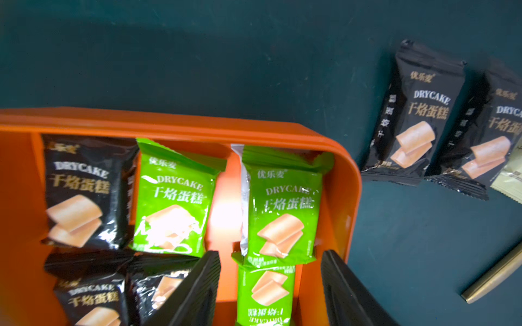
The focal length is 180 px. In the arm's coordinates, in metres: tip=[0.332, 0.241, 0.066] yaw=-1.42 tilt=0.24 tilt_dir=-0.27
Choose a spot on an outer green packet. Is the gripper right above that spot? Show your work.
Outer green packet: at (285, 180)
Where the gripper would land: (267, 235)
Offset right in the picture ≈ 0.010 m
Offset up in the picture ≈ 0.036 m
Picture right, in the arm's axes = (cos(yaw), sin(yaw)) = (cos(-1.42), sin(-1.42)) = (0.150, -0.989)
Picture up, in the arm's axes = (-sin(yaw), cos(yaw)) = (0.989, 0.150)
Move = offset right * picture right + offset up * picture up = 0.010 * (0.150, -0.989) + 0.036 * (0.989, 0.150) = (0.037, -0.004) m
Goal = tip + move = (0.332, 0.241) + (0.037, -0.004) = (0.369, 0.237) m
Length of the move = sqrt(0.037^2 + (-0.004)^2) = 0.037 m
Lined up (within 0.02 m)? 0.037 >= 0.02, so no
